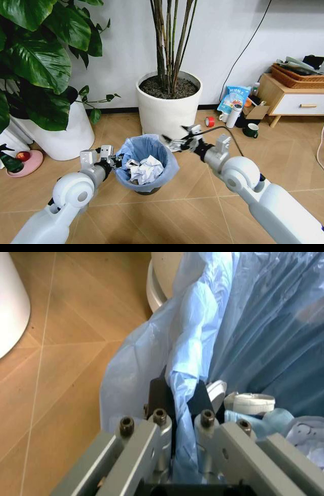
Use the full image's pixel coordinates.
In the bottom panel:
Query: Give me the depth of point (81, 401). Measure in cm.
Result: Approx. 45.3 cm.
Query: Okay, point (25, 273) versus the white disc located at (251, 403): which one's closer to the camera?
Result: The white disc located at (251, 403).
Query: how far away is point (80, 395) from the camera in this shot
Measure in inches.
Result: Approx. 18.1 in.
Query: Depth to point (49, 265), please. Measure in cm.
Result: Approx. 63.5 cm.
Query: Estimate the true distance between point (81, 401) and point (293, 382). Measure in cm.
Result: Approx. 46.1 cm.
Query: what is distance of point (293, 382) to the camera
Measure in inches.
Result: Approx. 8.3 in.
